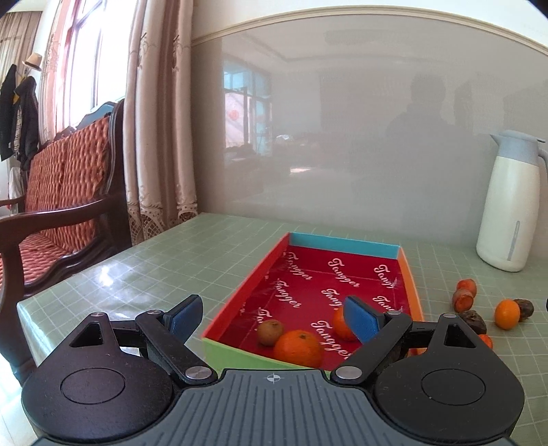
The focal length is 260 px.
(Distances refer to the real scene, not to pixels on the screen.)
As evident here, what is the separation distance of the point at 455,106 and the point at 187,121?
66.6 centimetres

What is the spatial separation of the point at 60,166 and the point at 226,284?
1178 mm

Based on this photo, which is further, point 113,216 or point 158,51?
point 113,216

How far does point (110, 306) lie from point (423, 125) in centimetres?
65.2

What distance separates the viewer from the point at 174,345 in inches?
2.83

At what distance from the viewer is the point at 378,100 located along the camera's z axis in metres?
0.468

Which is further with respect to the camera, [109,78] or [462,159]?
[109,78]

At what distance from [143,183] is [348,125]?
53.5cm

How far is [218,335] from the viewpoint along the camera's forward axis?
19.1 centimetres

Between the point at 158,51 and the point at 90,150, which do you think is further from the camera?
the point at 90,150

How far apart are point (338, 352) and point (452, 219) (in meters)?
0.445

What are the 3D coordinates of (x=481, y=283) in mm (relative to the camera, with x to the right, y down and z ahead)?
(347, 77, 318)

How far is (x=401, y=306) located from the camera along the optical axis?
10.28 inches

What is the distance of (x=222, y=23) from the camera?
1.783 ft

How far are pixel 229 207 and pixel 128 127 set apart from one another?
1.230ft

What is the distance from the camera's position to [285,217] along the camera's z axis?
649 millimetres

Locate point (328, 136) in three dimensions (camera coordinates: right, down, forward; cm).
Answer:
(12.4, -22.9, 54.4)

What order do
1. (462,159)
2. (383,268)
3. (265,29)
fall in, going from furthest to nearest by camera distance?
(265,29) > (462,159) > (383,268)

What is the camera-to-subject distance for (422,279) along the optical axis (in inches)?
13.76

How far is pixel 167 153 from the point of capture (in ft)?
2.126

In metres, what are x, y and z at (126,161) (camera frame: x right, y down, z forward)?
(-0.406, -0.209, 0.601)

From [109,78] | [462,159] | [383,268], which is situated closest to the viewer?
[383,268]

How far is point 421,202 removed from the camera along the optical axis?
1.634 ft
